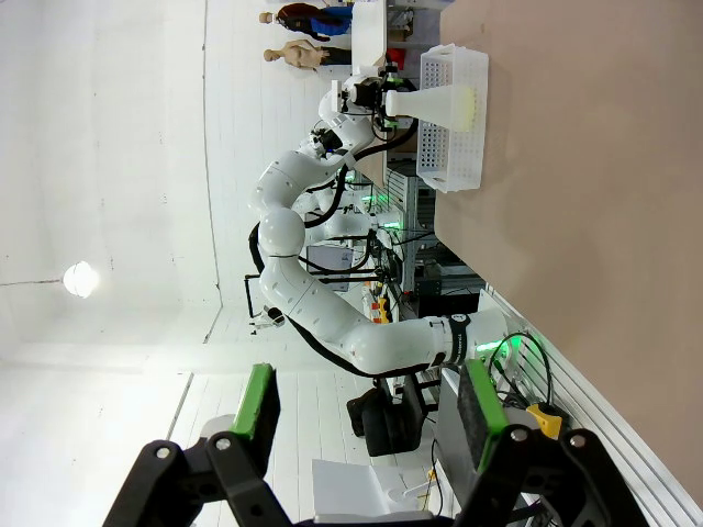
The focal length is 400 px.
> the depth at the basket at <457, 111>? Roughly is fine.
0.7 meters
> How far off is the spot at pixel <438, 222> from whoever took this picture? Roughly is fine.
1.0 meters
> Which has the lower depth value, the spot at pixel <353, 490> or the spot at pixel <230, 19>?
the spot at pixel <353, 490>
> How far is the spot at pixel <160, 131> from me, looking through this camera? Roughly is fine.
4.4 meters
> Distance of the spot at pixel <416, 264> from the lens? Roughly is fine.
2.2 meters
